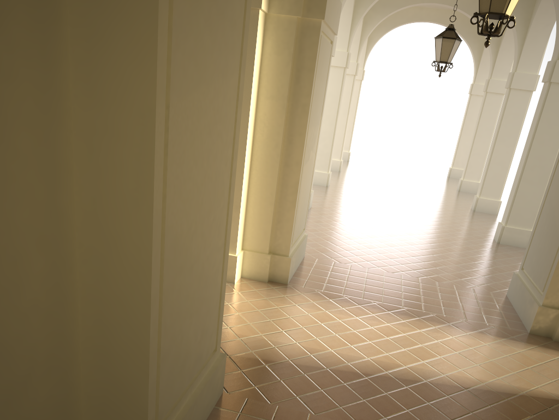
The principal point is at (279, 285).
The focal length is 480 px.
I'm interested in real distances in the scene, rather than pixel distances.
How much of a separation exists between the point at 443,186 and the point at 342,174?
4.16 m

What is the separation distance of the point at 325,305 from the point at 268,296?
806 mm

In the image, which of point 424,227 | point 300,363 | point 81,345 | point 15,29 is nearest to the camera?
point 15,29

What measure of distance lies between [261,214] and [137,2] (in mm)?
4836

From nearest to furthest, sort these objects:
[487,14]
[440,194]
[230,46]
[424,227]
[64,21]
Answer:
1. [64,21]
2. [230,46]
3. [487,14]
4. [424,227]
5. [440,194]

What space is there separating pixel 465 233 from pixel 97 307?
1093 centimetres

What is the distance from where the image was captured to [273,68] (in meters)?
6.22

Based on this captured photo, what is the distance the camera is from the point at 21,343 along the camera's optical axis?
2348 mm

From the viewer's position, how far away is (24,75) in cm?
203

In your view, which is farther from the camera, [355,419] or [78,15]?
[355,419]

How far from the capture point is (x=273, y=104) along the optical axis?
6.38 metres

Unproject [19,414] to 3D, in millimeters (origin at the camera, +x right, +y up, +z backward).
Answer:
(-1329, -652, -2443)

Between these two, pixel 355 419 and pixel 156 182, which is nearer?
pixel 156 182

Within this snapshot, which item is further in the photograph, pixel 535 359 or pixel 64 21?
pixel 535 359

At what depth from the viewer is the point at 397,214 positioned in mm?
12984

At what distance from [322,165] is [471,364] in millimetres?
10958

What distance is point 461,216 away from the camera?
13.8m

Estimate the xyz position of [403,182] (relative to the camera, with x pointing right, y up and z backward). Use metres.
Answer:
(4.82, 4.01, -18.55)

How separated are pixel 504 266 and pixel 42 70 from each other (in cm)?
940

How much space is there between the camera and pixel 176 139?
2562mm

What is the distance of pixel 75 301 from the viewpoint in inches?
107

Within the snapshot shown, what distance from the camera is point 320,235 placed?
32.9ft

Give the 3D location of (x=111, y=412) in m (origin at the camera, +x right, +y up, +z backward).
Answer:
(-1.06, -0.79, -3.00)
